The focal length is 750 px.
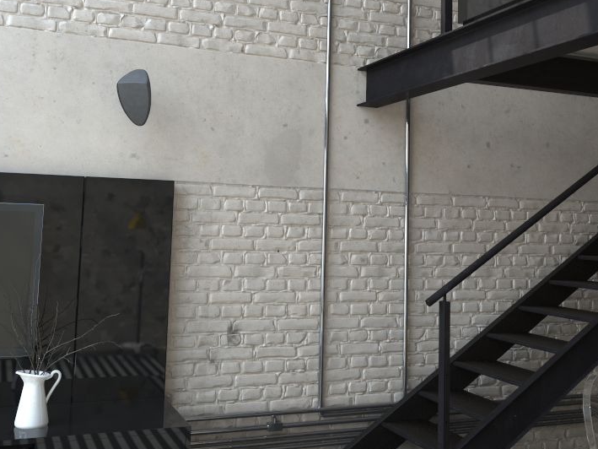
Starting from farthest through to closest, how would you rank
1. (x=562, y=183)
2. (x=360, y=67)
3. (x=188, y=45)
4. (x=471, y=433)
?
(x=562, y=183) → (x=360, y=67) → (x=188, y=45) → (x=471, y=433)

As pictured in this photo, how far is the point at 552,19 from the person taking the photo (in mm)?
3100

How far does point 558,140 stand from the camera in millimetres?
5282

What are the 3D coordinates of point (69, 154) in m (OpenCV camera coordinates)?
(-1.25, -0.38, 4.04)

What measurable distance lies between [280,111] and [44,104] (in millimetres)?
1360

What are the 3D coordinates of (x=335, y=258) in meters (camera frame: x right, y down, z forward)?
(0.22, 0.21, 4.64)

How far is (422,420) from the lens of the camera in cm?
457

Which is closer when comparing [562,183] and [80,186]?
[80,186]

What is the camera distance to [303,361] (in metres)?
4.57

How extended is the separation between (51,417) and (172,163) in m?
1.46

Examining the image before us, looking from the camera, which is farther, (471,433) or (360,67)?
(360,67)

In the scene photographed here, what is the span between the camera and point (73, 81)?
4.04m

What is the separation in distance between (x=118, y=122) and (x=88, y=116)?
167mm

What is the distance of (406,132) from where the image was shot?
189 inches

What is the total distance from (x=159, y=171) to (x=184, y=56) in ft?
2.24

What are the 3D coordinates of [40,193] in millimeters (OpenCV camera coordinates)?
(-1350, -162, 3899)

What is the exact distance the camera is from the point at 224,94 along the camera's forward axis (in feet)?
14.3

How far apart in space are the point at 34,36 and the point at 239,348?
6.86 feet

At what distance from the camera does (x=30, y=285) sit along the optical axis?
3.83 m

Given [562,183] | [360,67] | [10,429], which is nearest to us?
[10,429]

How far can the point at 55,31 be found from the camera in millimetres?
4005

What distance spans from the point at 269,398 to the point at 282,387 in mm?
101

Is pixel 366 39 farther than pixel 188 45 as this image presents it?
Yes
